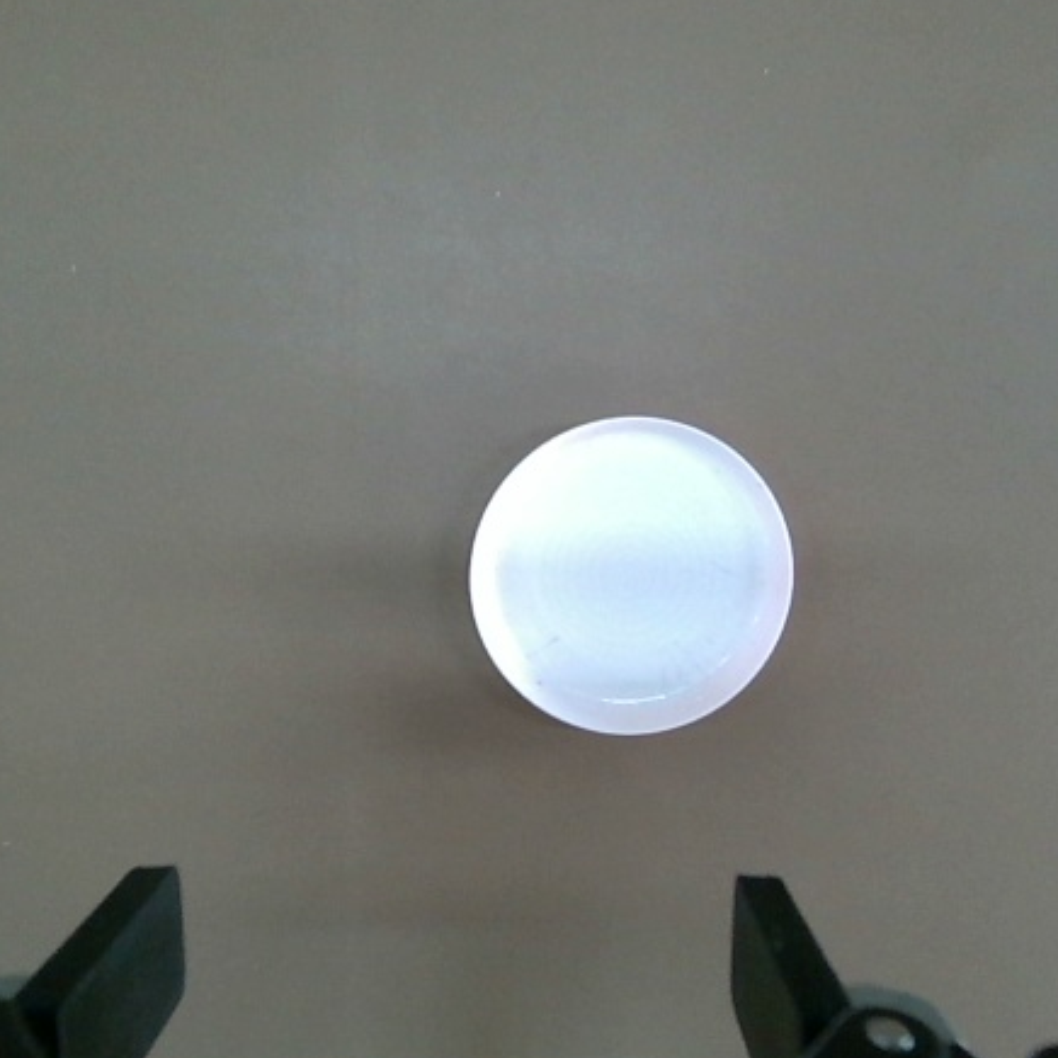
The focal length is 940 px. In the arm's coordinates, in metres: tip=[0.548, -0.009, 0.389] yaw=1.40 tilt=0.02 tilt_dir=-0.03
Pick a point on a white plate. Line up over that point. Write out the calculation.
White plate: pixel (632, 549)
Spot straight below the gripper: (500, 565)
Gap right in the picture ≈ 0.078 m
Gap up in the picture ≈ 0.008 m
Picture right, in the arm's axes = (cos(yaw), sin(yaw)) = (cos(1.40), sin(1.40)) = (0.170, 0.985)
Picture up, in the arm's axes = (-sin(yaw), cos(yaw)) = (-0.985, 0.170)
Move = gap right × picture right + gap up × picture up = 0.078 × (0.170, 0.985) + 0.008 × (-0.985, 0.170) = (0.005, 0.078) m
Target = tip + move = (0.548, -0.009) + (0.005, 0.078) = (0.553, 0.069) m
Length of the move = √(0.005² + 0.078²) = 0.078 m
Lined up before moving (within 0.02 m)? 0.078 ≥ 0.02, so no
